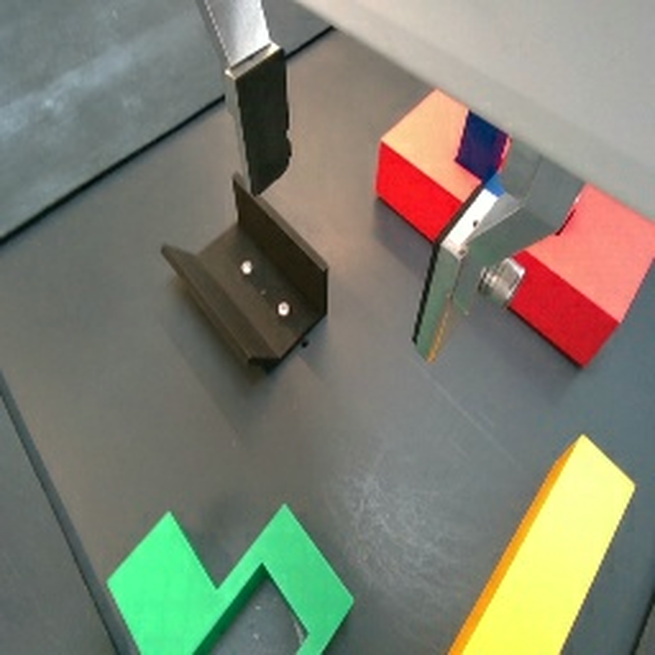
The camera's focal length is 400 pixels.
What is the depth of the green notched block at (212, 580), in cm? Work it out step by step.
True size ≈ 13.7 cm
Edges: (108, 580), (339, 580)
Apparent size = 339 - 108 = 231 px
Depth = focal length · true size / apparent size = 400 · 13.7 / 231 = 23.7 cm
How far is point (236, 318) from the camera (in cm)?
33.3
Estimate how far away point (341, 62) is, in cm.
54.1
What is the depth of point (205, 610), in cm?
23.0
